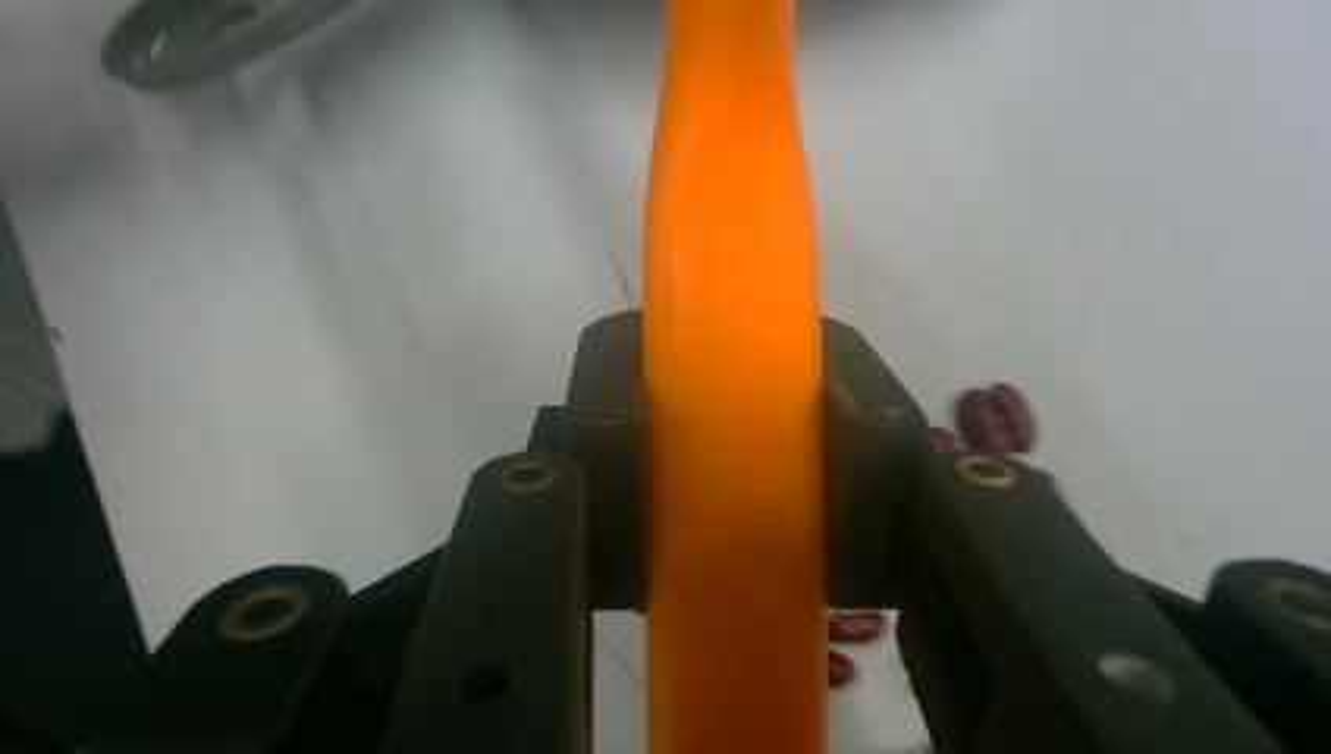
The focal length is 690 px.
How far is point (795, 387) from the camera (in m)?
0.069
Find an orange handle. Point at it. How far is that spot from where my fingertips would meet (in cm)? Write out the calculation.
Where the fingertips would meet: pixel (718, 416), depth ≈ 11.2 cm
Orange handle: pixel (736, 598), depth ≈ 6.7 cm
Forward = object depth - fingertip depth = 6.7 - 11.2 = -4.5 cm
Right of the fingertips ≈ -0.2 cm
Down from the fingertips ≈ 1.5 cm
Total distance = √(forward² + right² + down²) = √((-4.5)² + (-0.2)² + 1.5²) = 4.7 cm
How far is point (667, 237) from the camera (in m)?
0.071
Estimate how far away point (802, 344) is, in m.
0.070
